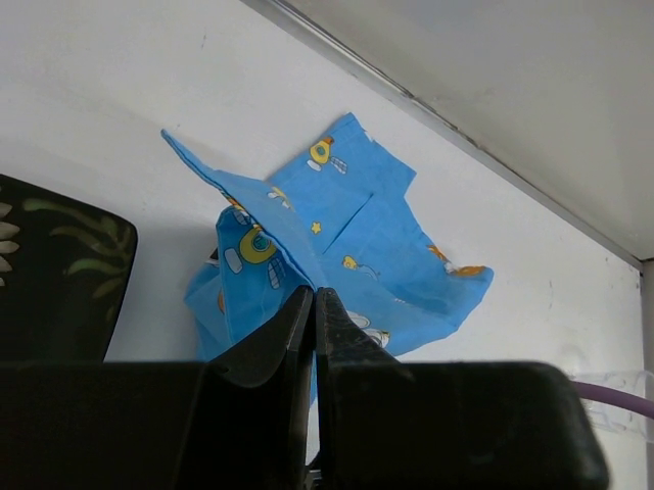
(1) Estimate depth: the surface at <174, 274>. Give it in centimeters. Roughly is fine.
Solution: 32
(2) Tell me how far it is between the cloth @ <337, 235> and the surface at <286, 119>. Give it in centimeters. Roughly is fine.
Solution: 13
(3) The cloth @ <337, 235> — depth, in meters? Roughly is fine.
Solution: 0.40
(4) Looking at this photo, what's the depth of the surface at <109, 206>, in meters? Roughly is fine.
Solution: 0.30
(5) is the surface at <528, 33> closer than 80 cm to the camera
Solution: yes
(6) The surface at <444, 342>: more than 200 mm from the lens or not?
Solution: yes
